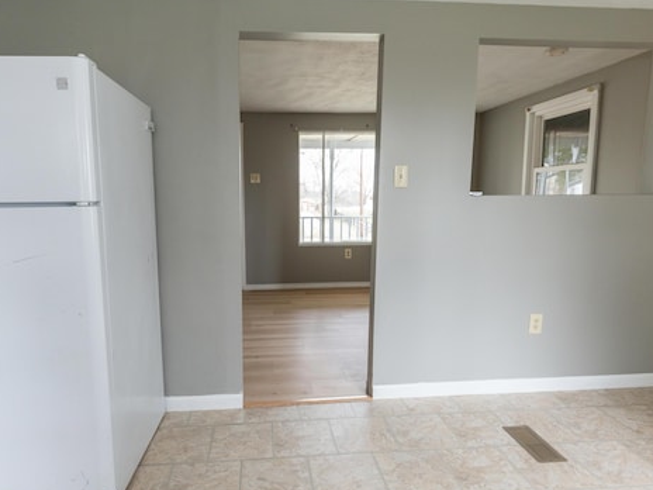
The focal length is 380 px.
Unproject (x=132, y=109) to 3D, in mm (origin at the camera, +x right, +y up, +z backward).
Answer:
(-864, 604, -1586)

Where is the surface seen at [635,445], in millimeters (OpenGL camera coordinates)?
(1483, -977, -2041)

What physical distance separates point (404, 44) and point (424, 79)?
21cm

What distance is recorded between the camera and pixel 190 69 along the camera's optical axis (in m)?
1.92

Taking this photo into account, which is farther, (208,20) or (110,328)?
(208,20)

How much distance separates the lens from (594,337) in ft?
8.43

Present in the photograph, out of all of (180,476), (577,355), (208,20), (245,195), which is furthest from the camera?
(245,195)

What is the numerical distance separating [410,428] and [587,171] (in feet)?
9.38

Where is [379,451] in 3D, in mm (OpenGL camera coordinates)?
(241, -996, -1873)

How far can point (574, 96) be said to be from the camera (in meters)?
3.69

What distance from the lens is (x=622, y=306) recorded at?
8.46 feet

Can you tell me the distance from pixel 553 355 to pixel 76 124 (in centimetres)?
284

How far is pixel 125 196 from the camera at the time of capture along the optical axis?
150cm

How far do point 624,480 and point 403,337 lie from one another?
1082 mm

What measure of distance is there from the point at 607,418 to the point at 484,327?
0.75 meters

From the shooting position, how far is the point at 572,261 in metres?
2.48

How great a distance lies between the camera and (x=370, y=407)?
2271 mm

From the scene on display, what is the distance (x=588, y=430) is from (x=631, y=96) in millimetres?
2491

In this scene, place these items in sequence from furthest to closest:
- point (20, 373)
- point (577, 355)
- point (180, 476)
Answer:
1. point (577, 355)
2. point (180, 476)
3. point (20, 373)

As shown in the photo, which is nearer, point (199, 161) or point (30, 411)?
point (30, 411)

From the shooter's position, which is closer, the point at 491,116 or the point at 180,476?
the point at 180,476

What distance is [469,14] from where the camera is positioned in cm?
215

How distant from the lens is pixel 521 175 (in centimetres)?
456
